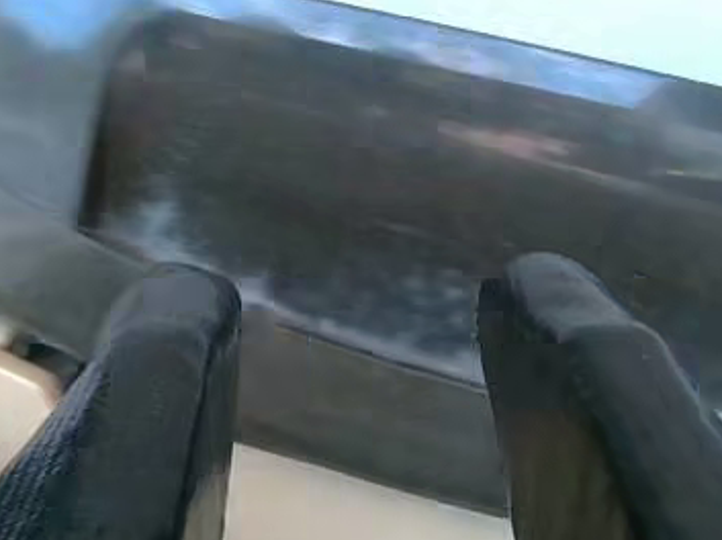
1. quick q: pixel [518, 471] farther from cam than pixel [410, 234]?
No
2. quick q: pixel [504, 281] farther from cam than pixel [361, 340]?
No
3. Looking at this photo, what's the depth of pixel [340, 199]?
That's 28.7 cm.
4. Please tell me the depth of pixel [393, 352] as seen from the camera.
Somewhere near 29.4 cm.
5. Give the depth of pixel [19, 275] relative to the camera.
Depth: 29.4 cm.
6. Can you estimate how far pixel [518, 471] is from pixel [393, 352]?
Somewhere around 20.8 cm.
7. For the log: distance between pixel [504, 281] and pixel [19, 275]?
approx 24.1 cm
